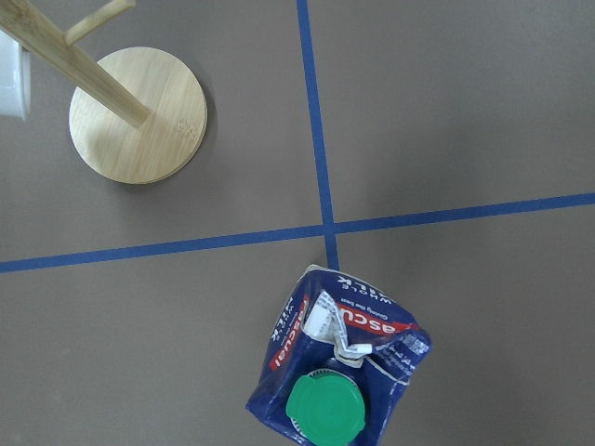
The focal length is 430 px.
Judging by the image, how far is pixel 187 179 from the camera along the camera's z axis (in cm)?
40.2

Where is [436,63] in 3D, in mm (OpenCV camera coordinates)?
(128, -150, 399)

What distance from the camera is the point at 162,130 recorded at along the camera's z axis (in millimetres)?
394

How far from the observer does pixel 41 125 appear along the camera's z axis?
1.355 feet

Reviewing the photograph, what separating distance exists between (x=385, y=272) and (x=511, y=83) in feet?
0.685

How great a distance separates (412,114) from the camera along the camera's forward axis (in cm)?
39.7

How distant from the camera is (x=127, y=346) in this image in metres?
0.394

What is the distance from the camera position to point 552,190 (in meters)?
0.386

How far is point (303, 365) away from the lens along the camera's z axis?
0.644 feet

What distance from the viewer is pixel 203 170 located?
15.84 inches

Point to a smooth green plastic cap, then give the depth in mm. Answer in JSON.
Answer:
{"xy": [324, 409], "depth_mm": 191}

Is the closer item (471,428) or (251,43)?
(471,428)

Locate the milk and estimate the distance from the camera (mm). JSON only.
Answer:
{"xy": [339, 361], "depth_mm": 203}

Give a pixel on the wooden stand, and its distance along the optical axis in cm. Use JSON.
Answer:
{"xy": [139, 115], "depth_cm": 38.2}

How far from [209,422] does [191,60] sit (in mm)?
334

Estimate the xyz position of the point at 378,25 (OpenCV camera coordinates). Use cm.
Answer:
(7.6, -18.7, 40.4)

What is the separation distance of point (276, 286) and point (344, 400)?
20.5 centimetres

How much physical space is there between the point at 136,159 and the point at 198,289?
0.131 m
